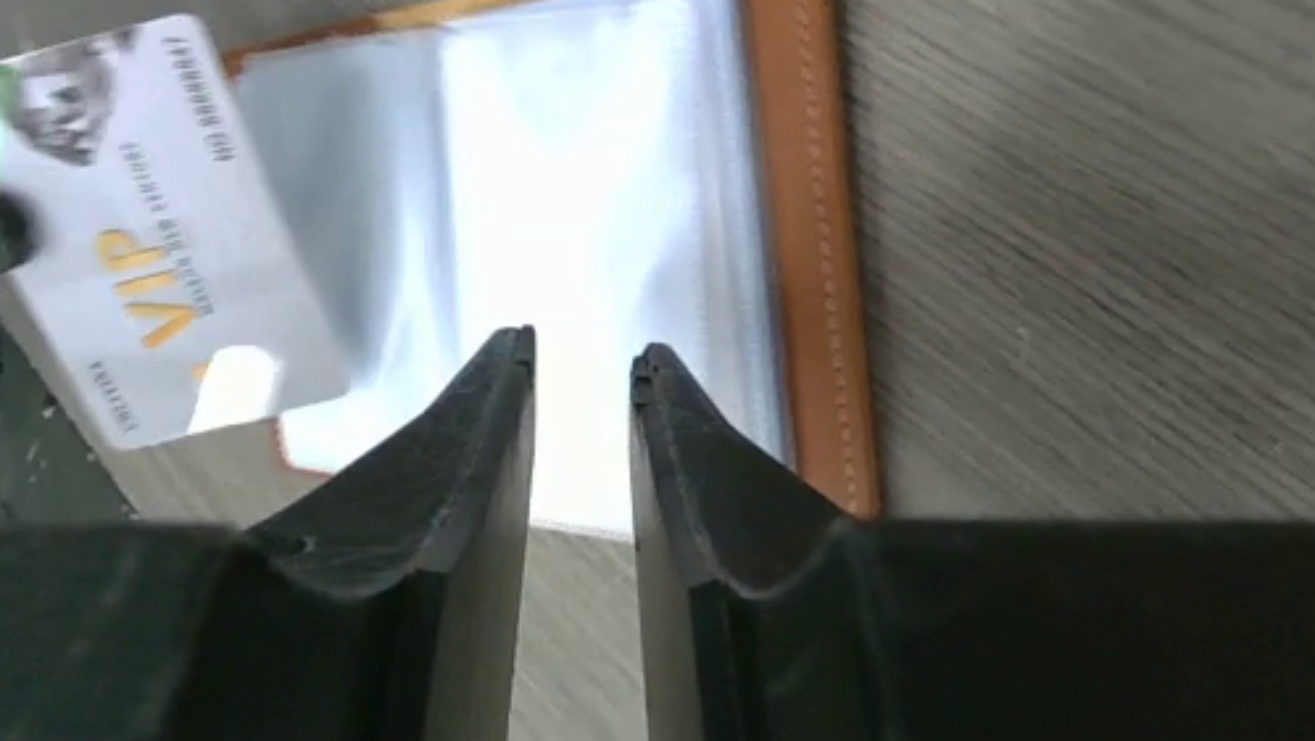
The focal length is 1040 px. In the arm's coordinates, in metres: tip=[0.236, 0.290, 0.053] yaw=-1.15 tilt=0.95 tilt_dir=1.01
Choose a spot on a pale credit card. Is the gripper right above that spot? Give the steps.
Pale credit card: at (162, 286)
Spot straight below the gripper: (680, 327)
Error right in the picture ≈ -0.098 m
Error up in the picture ≈ 0.000 m
Picture right, in the arm's axes = (cos(yaw), sin(yaw)) = (cos(-1.15), sin(-1.15)) = (0.408, -0.913)
Picture up, in the arm's axes = (-sin(yaw), cos(yaw)) = (0.913, 0.408)
Move = error right × picture right + error up × picture up = -0.098 × (0.408, -0.913) + 0.000 × (0.913, 0.408) = (-0.040, 0.089) m
Goal = tip + move = (0.236, 0.290) + (-0.040, 0.089) = (0.196, 0.379) m
Length of the move = √((-0.040)² + 0.089²) = 0.098 m
Lined up (within 0.02 m)? 0.098 ≥ 0.02, so no
